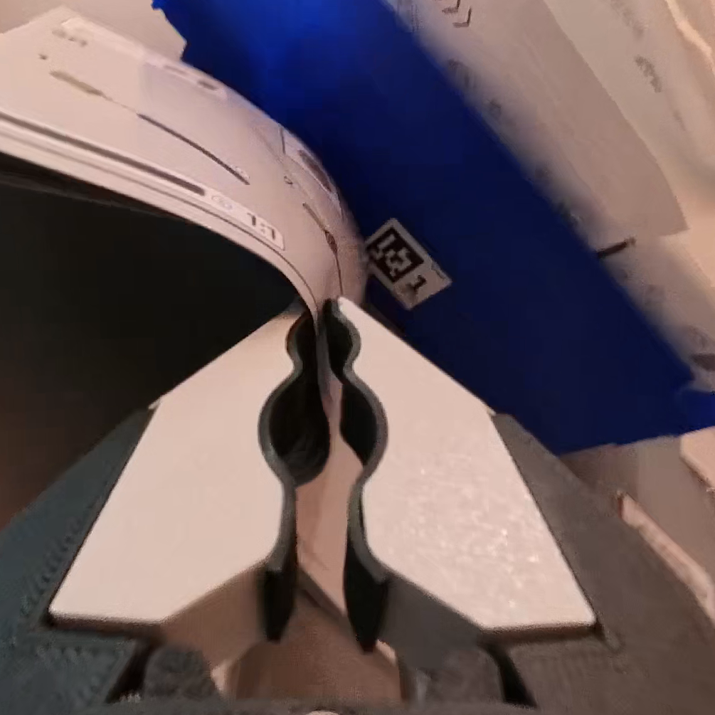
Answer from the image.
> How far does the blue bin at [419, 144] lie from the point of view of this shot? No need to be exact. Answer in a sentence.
It's roughly 224 mm from the lens.
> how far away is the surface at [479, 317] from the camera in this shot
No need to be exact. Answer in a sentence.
Its depth is about 269 mm.
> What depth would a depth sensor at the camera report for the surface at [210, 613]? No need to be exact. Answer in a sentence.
I'd say 65 mm.
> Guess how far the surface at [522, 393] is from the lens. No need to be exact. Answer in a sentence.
It's roughly 288 mm from the lens.
